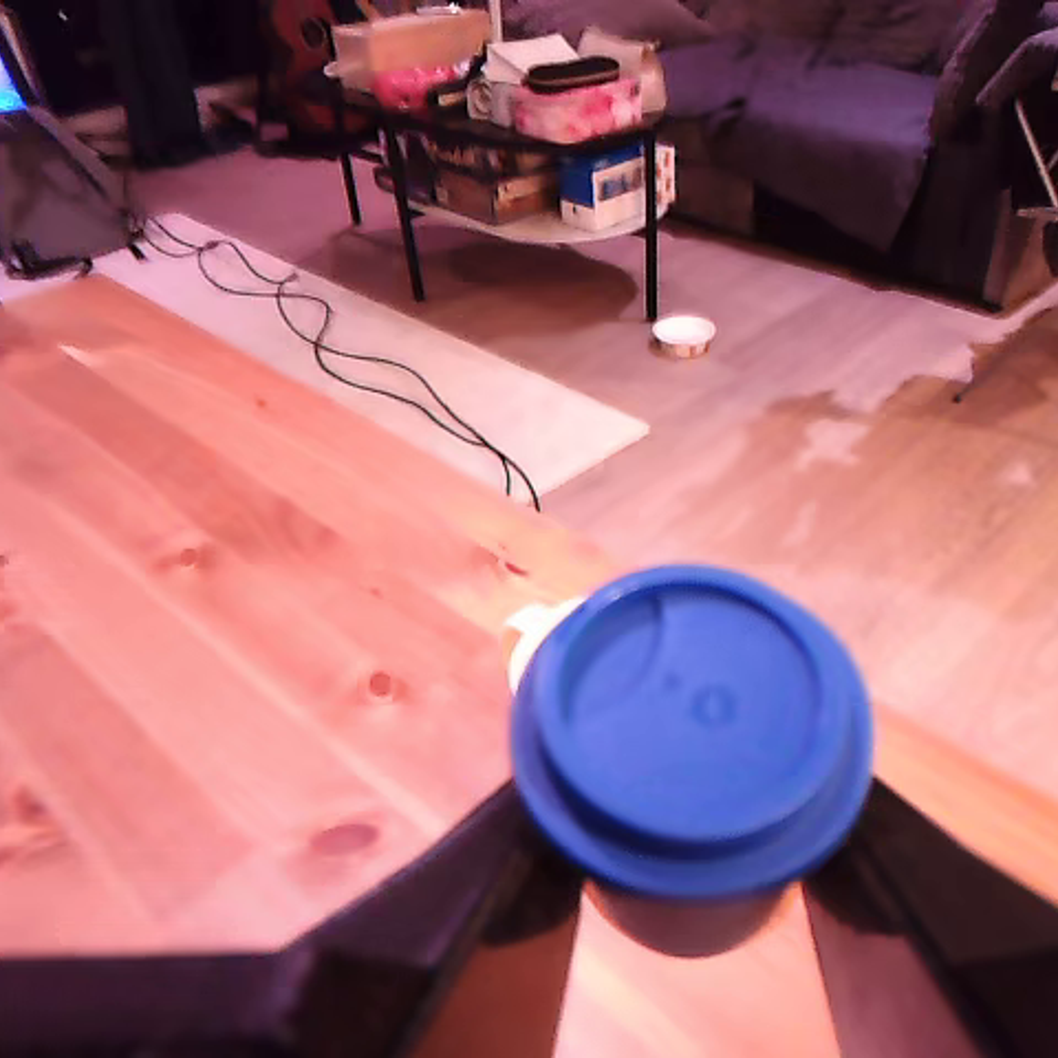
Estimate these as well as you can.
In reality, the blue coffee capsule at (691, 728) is 3.5cm wide.
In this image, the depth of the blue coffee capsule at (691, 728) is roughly 9.2cm.
